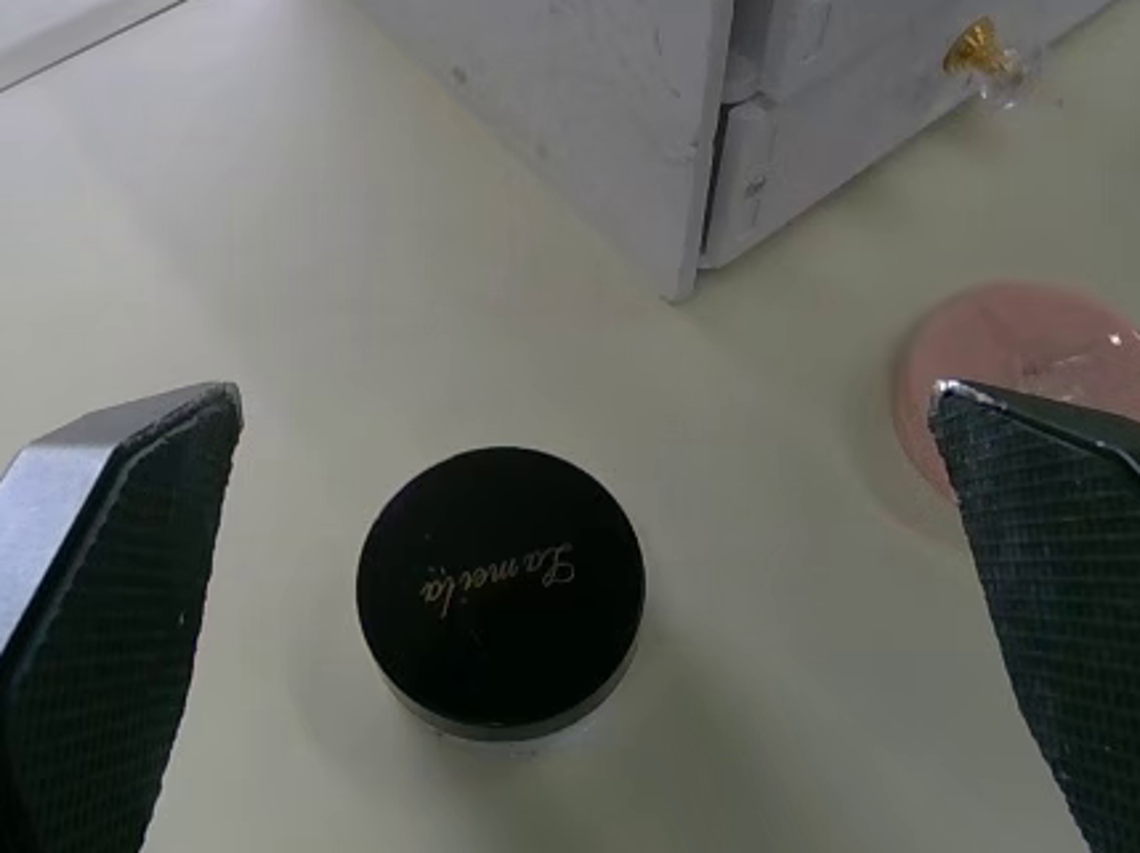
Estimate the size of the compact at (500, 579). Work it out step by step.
Real size ≈ 5.1 cm
Edges: (500, 450), (500, 740)
Size in pixels = 740 - 450 = 290 px
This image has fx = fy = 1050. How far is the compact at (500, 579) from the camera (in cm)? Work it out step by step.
Depth = focal length × real size / size in pixels = 1050 × 5.1 / 290 = 18.5 cm
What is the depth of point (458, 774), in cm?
18.6
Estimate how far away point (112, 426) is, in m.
0.08
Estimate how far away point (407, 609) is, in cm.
18.6
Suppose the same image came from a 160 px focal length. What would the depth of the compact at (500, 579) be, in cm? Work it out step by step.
Depth = focal length × real size / size in pixels = 160 × 5.1 / 290 = 2.8 cm
